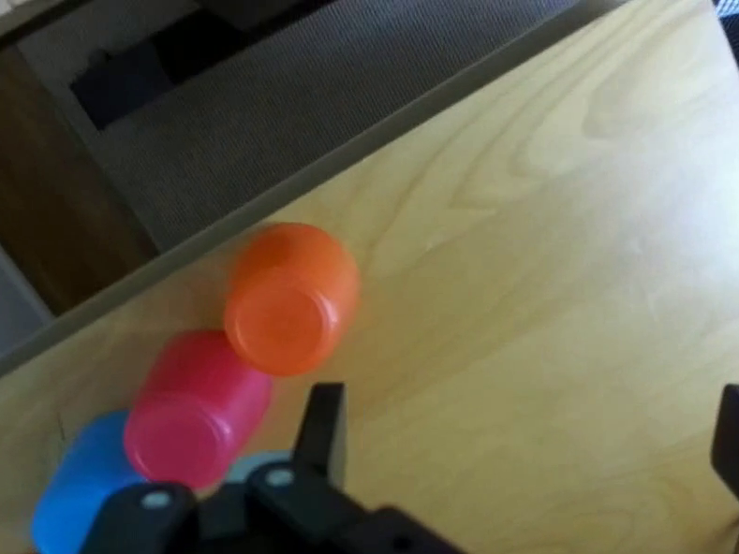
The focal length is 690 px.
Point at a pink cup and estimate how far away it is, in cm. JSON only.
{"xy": [203, 396], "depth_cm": 35.8}
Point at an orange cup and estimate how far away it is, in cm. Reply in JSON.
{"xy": [295, 277], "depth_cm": 33.0}
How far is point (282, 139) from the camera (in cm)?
111.7
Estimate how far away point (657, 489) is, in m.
0.473
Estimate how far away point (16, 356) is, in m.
0.448
